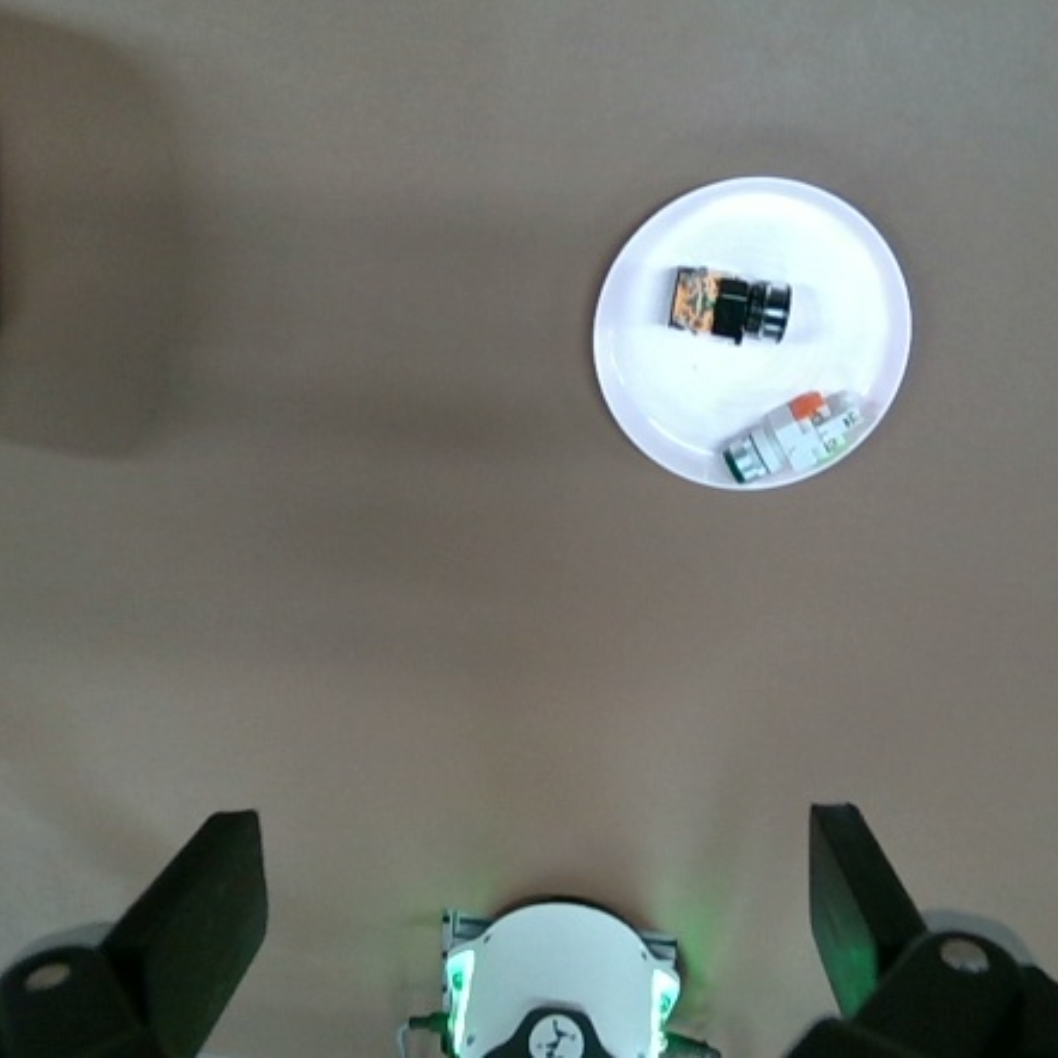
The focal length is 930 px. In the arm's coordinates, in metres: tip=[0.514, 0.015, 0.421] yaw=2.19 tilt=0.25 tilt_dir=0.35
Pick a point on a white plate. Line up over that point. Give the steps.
White plate: pixel (683, 393)
Going straight down, the gripper lands at: (619, 339)
Gap right in the picture ≈ 0.039 m
Gap up in the picture ≈ -0.034 m
Picture right, in the arm's axes = (cos(yaw), sin(yaw)) = (cos(2.19), sin(2.19)) = (-0.580, 0.814)
Picture up, in the arm's axes = (-sin(yaw), cos(yaw)) = (-0.814, -0.580)
Move = gap right · picture right + gap up · picture up = 0.039 · (-0.580, 0.814) + (-0.034) · (-0.814, -0.580) = (0.005, 0.051) m
Target = tip + move = (0.514, 0.015) + (0.005, 0.051) = (0.519, 0.066) m
Length of the move = √(0.005² + 0.051²) = 0.051 m
Lined up already (within 0.02 m)? 0.051 ≥ 0.02, so no
